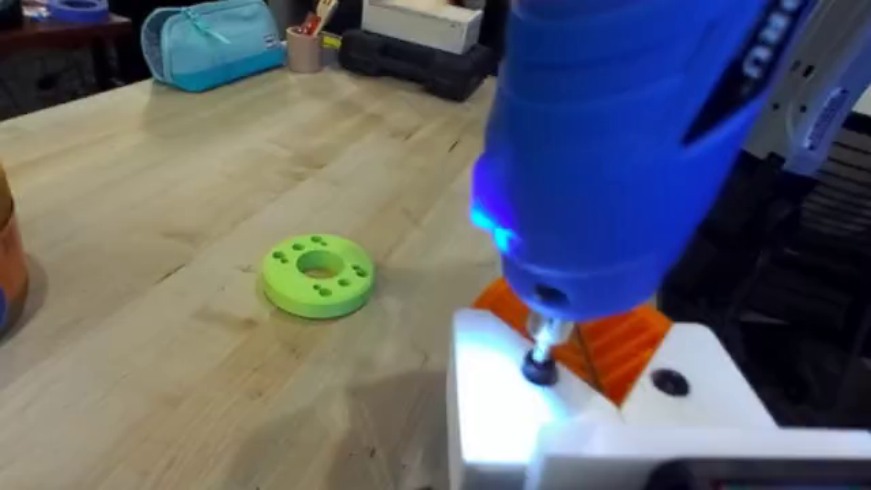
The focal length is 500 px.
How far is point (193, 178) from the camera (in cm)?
51.1
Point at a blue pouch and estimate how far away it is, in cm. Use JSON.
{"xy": [210, 41], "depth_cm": 68.0}
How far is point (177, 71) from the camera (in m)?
0.658
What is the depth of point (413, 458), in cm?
30.3
